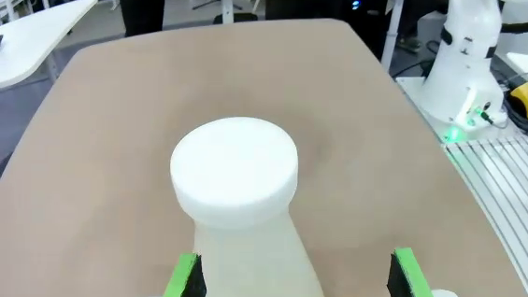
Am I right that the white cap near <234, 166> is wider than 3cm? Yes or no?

yes

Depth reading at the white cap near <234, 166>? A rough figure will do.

12cm

